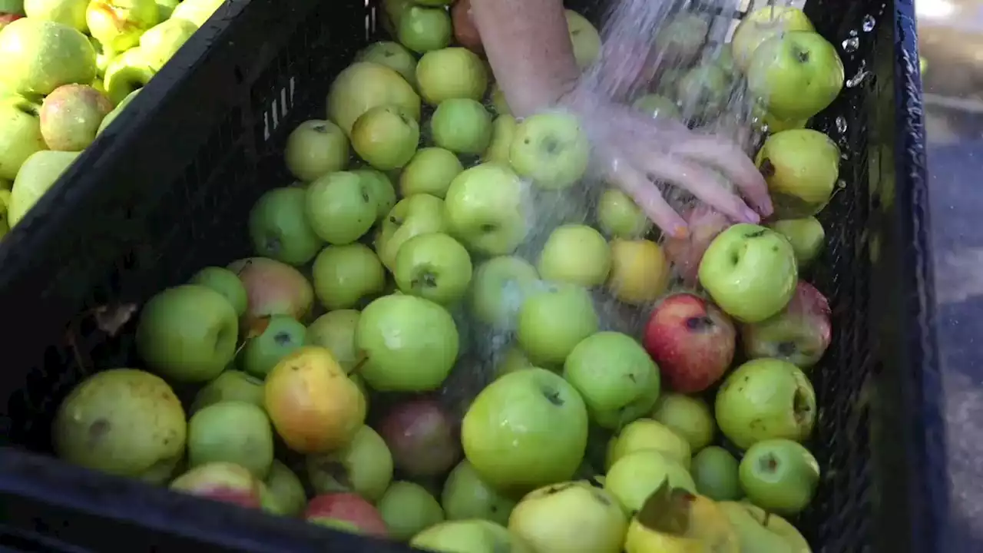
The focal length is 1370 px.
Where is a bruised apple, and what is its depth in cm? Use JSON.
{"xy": [312, 402], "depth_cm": 79.8}
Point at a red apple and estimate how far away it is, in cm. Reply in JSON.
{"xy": [689, 342], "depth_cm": 88.8}
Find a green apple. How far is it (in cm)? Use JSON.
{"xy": [122, 425], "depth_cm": 75.3}
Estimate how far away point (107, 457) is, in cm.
75.3
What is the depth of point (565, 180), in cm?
96.6
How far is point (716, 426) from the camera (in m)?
0.912
